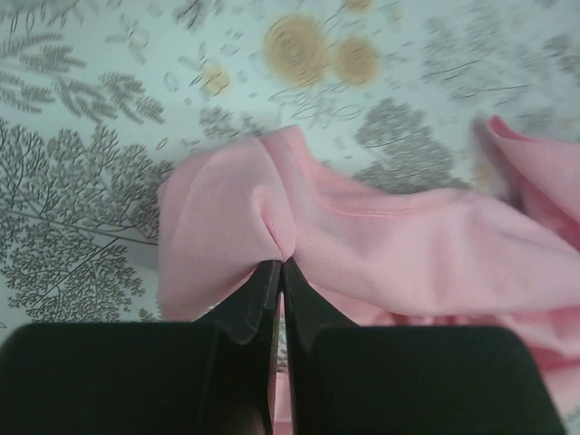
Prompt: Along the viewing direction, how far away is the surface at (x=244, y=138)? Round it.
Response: About 20 cm

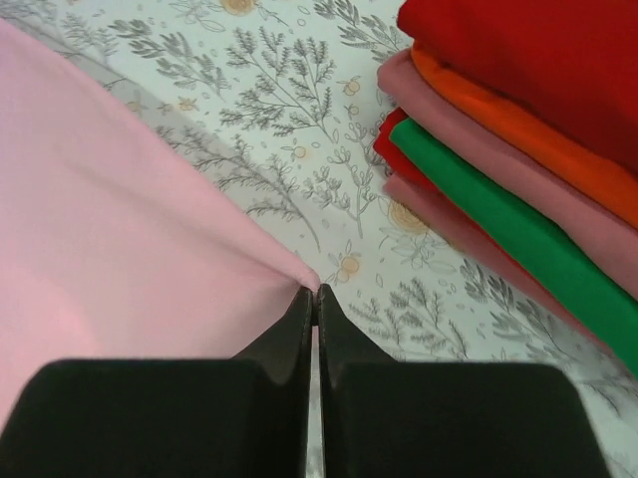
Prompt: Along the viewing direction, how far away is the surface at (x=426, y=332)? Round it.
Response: About 28 cm

